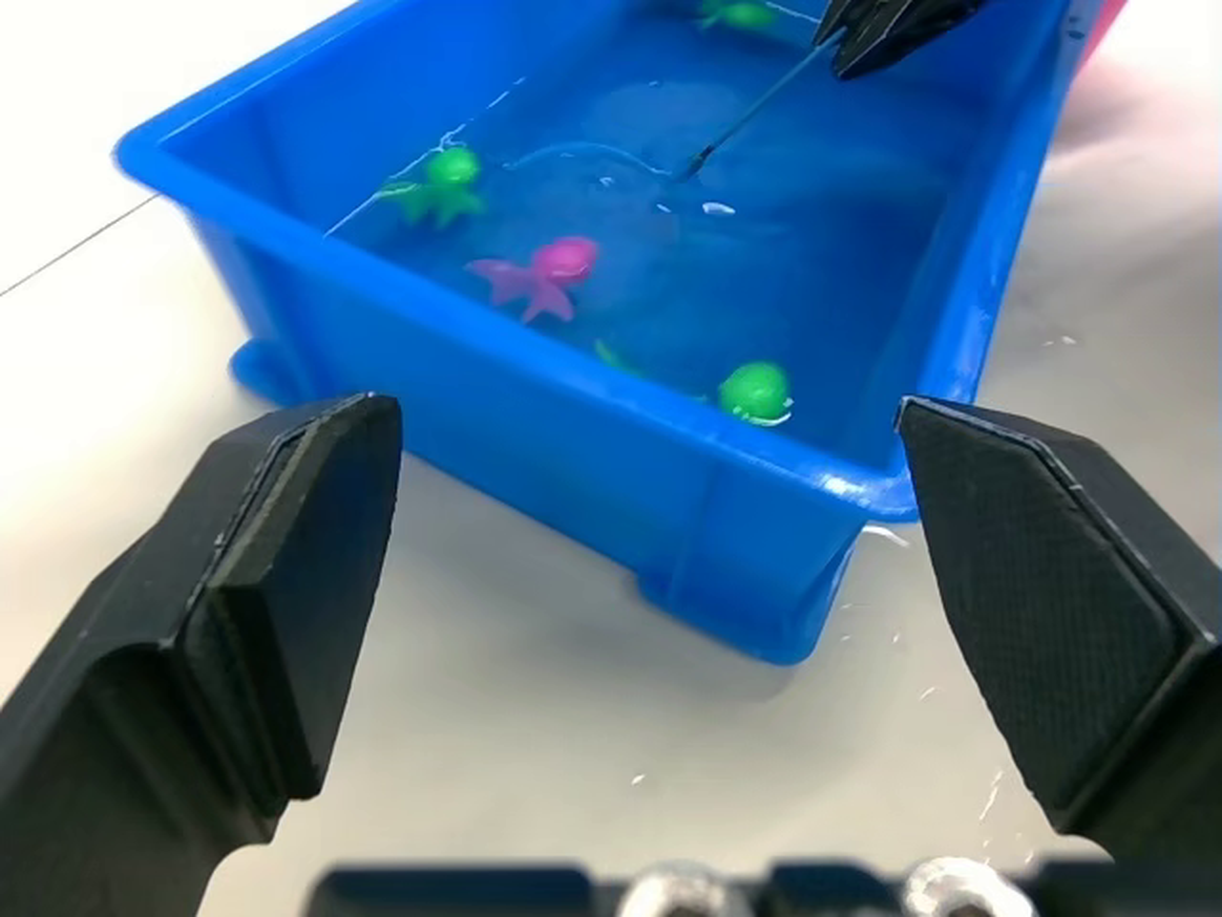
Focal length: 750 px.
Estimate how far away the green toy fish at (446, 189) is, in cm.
26.5
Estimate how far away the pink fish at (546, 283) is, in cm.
24.3
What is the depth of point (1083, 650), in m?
0.064
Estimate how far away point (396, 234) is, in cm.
24.9
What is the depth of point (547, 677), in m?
0.187
